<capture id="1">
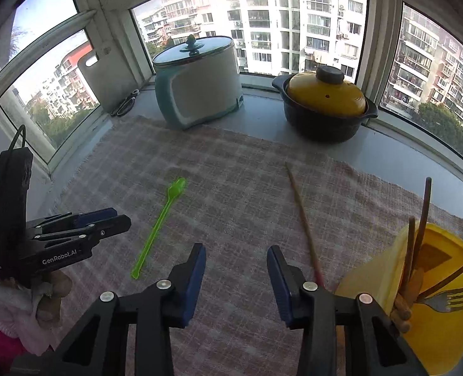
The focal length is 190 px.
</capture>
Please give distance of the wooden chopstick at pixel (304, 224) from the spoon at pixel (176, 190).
around 197 millimeters
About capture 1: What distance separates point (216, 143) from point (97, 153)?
around 323 millimeters
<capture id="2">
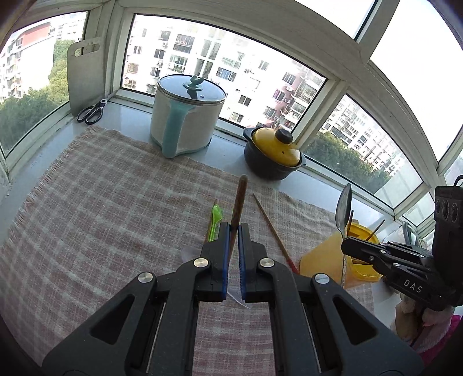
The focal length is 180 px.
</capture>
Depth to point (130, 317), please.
around 42 millimeters
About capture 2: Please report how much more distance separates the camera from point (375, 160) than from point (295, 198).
around 100 millimeters
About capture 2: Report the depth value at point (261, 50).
around 389 millimeters
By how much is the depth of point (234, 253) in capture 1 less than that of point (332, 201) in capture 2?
331 millimeters
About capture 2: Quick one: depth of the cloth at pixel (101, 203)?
around 264 millimeters
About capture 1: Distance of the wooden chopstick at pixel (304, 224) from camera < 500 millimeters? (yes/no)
yes
